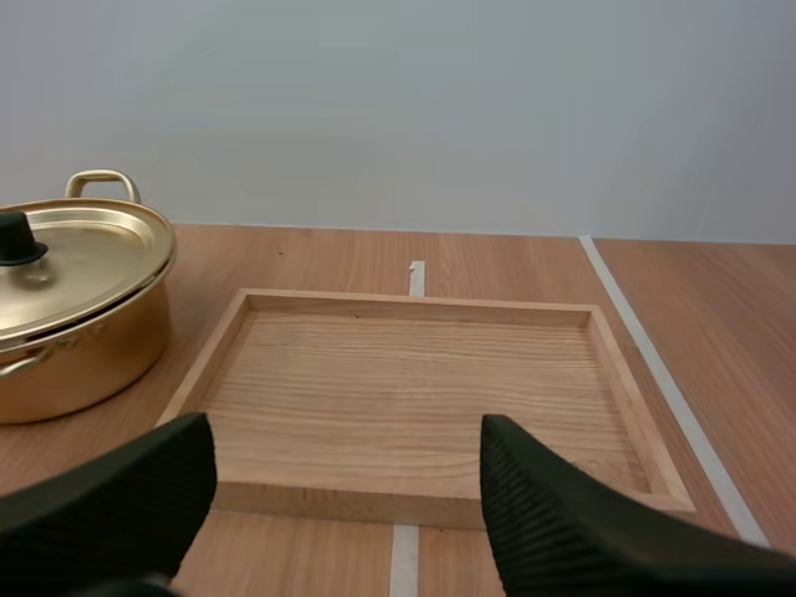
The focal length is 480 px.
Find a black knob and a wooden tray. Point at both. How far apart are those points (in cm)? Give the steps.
Black knob: at (20, 249), depth ≈ 27.5 cm
Wooden tray: at (343, 401), depth ≈ 28.4 cm
Gap across the image ≈ 20.6 cm
Depth gap = 28.4 - 27.5 = 0.9 cm
Total distance = √(gap across the image² + depth gap²) = √(20.6² + 0.9²) = 20.6 cm
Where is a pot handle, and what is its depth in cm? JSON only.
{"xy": [81, 179], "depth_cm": 36.0}
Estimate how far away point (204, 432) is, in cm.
11.0
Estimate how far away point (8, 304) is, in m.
0.252
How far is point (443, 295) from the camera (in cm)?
39.0
